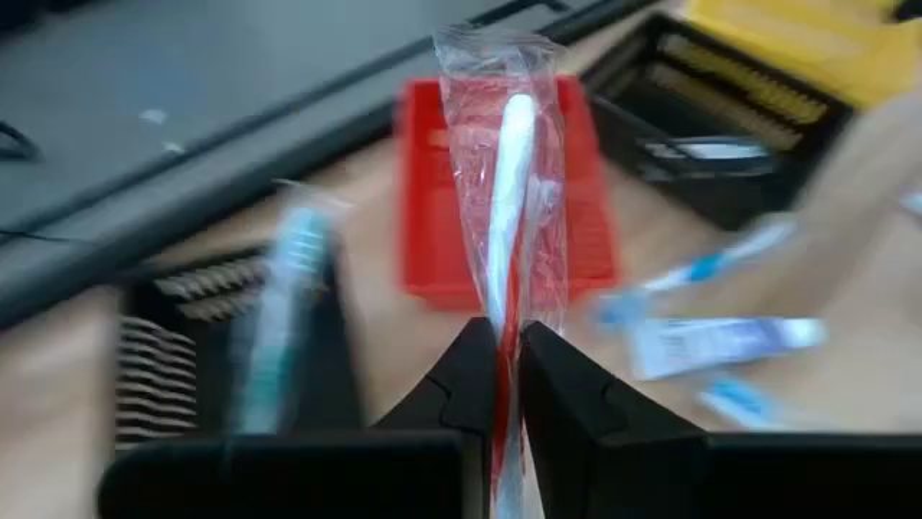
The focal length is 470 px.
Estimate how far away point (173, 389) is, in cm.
23.9
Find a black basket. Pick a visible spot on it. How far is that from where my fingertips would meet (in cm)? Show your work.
Where the fingertips would meet: pixel (508, 345), depth ~ 11.0 cm
Black basket: pixel (683, 91), depth ~ 36.1 cm
Forward = object depth - fingertip depth = 36.1 - 11.0 = 25.1 cm
Right of the fingertips ~ 16.0 cm
Down from the fingertips ~ -15.3 cm
Total distance = sqrt(forward**2 + right**2 + down**2) = sqrt(25.1**2 + 16.0**2 + (-15.3)**2) = 33.5 cm
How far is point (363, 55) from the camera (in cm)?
161.2
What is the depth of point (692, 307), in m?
0.285
